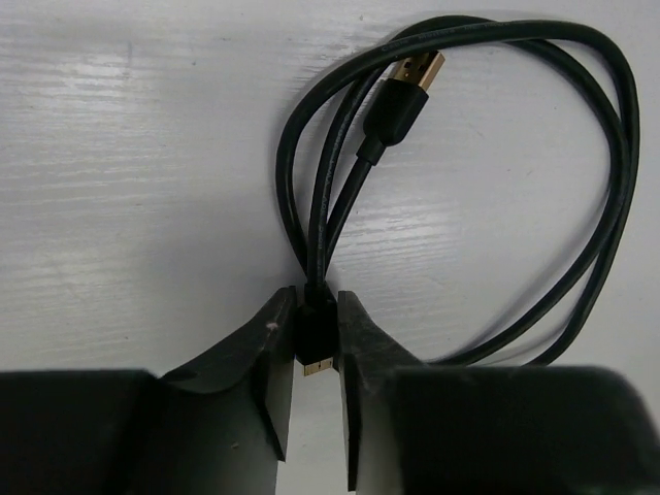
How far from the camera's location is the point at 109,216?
12.4 cm

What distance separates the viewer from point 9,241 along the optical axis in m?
0.12

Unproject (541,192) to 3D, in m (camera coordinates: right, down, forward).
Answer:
(0.085, -0.025, 0.163)

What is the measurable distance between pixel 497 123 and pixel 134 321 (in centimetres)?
14.7

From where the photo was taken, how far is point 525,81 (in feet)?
0.47

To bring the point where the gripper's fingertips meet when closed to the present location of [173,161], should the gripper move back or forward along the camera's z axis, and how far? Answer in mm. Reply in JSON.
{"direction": "back", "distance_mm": 26}

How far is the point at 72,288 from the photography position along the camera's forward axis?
5.07 inches

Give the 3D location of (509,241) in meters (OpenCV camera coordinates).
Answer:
(0.074, -0.005, 0.168)

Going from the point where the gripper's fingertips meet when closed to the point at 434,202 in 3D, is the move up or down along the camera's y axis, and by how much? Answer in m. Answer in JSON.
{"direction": "up", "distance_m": 0.035}

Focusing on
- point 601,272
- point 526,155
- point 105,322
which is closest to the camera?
point 105,322

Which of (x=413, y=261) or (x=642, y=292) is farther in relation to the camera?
(x=642, y=292)

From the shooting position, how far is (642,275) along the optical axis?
0.645 ft

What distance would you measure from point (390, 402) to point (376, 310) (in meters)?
0.13

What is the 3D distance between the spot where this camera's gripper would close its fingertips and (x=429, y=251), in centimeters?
4.8

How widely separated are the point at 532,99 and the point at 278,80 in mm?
94

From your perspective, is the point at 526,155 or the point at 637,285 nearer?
the point at 526,155

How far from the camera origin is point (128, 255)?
130 millimetres

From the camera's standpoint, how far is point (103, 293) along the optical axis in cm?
13.2

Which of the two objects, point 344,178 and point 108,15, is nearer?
point 108,15

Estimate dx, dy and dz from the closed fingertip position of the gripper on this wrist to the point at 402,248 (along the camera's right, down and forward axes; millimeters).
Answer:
(33, -18, 6)

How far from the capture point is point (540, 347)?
7.68 inches

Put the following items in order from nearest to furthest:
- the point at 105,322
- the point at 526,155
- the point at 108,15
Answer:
1. the point at 108,15
2. the point at 105,322
3. the point at 526,155

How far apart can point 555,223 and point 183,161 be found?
0.490ft

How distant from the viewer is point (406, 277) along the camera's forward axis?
0.527 feet

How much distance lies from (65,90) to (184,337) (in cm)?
8.5

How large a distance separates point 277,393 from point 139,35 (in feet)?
0.34

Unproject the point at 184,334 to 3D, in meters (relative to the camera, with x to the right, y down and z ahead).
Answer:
(-0.053, 0.029, 0.144)
